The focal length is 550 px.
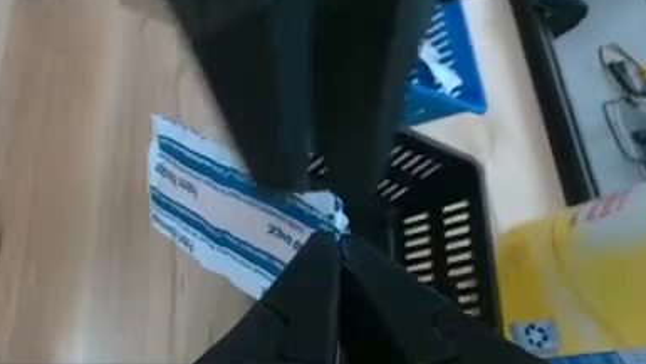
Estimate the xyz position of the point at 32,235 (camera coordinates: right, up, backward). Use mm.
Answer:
(-106, -20, -193)

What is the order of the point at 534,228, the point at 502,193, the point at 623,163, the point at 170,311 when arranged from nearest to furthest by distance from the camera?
1. the point at 170,311
2. the point at 534,228
3. the point at 502,193
4. the point at 623,163

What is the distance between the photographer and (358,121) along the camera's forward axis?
10.9 cm

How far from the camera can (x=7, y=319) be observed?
179 millimetres

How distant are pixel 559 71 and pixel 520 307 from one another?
0.862 feet

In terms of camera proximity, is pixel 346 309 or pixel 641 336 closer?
pixel 346 309

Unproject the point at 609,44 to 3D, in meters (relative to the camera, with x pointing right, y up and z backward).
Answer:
(1.660, 0.802, -3.242)

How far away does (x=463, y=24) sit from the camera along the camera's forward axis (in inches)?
12.91

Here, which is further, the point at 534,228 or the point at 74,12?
the point at 534,228

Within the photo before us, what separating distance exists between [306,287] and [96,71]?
0.625ft

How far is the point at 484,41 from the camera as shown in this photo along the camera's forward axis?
1.515 ft

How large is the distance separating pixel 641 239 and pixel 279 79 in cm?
23.0

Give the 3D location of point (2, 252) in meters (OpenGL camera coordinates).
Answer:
(-0.113, -0.025, -0.185)

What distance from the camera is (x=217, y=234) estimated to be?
13.1cm

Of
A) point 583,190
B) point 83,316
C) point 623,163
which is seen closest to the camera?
point 83,316

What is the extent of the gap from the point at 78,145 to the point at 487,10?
392 mm

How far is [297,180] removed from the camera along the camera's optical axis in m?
0.106

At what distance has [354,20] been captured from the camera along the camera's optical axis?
0.359 ft

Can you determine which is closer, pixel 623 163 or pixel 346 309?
pixel 346 309

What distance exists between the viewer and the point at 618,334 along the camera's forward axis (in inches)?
10.49

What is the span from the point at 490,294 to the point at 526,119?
240mm

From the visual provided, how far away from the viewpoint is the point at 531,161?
0.434 meters

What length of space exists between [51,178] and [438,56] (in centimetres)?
21.9
